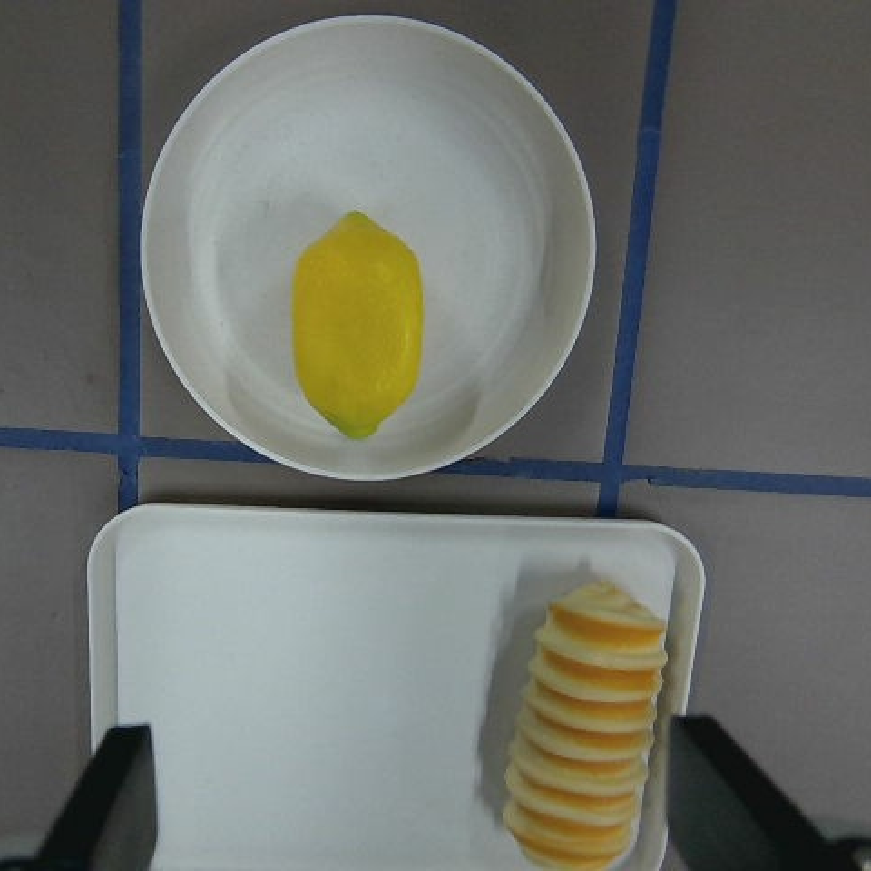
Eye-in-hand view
the yellow lemon tip-to-tip length: 9 centimetres.
true width of the yellow lemon: 5 centimetres.
